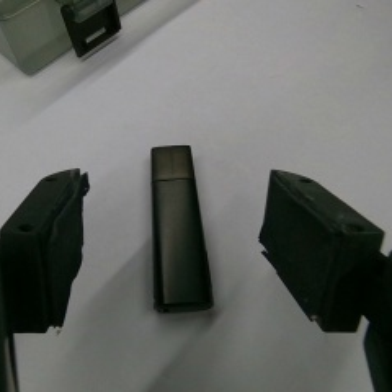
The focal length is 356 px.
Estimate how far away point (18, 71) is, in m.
0.17
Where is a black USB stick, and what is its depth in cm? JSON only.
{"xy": [180, 229], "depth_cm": 12.0}
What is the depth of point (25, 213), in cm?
7.7
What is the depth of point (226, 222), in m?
0.13
